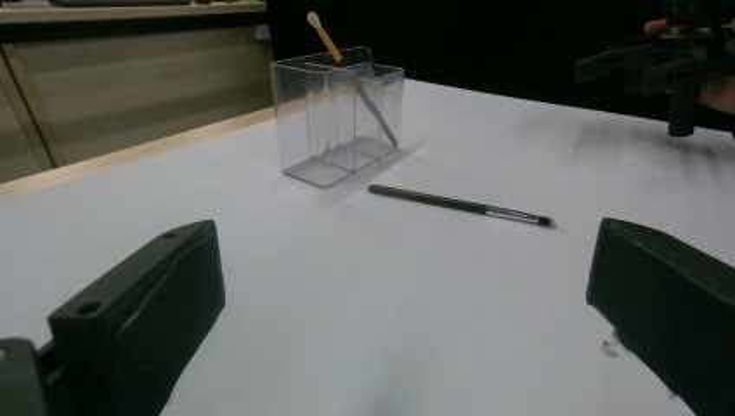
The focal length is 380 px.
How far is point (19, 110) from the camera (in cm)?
111.0
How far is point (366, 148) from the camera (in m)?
0.36
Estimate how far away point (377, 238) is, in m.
0.27
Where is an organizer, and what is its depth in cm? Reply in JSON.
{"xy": [338, 99], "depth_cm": 30.6}
